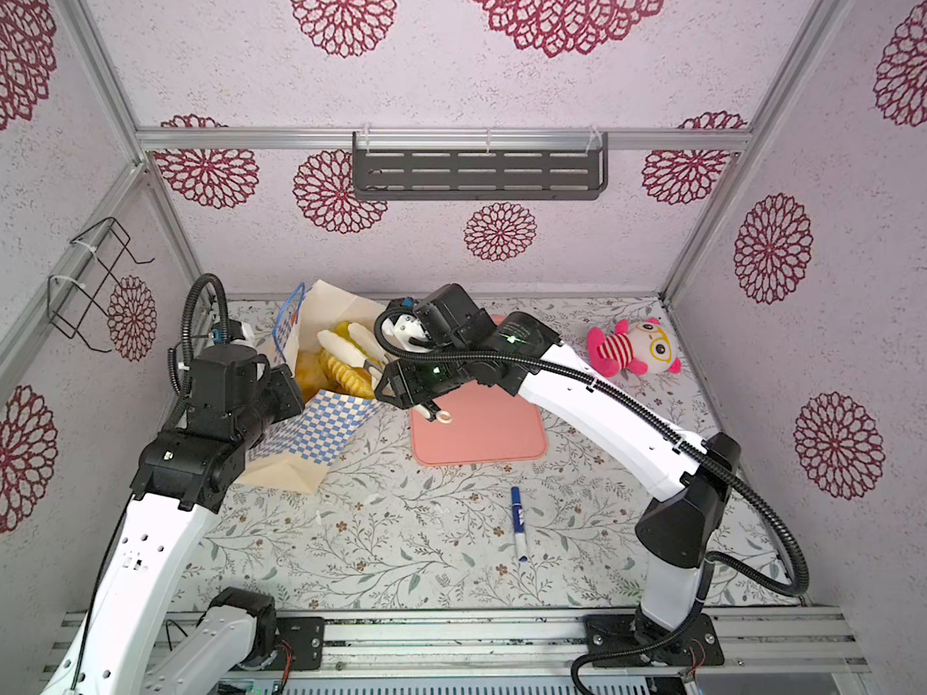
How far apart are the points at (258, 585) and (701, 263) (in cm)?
116.4
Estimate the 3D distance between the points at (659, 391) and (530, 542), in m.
0.457
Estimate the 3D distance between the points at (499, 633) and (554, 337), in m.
0.524
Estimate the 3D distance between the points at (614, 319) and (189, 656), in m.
1.065
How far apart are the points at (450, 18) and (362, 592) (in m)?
0.958
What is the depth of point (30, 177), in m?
0.716
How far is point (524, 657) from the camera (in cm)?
75.0
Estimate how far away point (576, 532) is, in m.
0.874
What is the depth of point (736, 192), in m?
1.023
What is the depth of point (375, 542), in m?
0.859
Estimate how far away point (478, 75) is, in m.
0.876
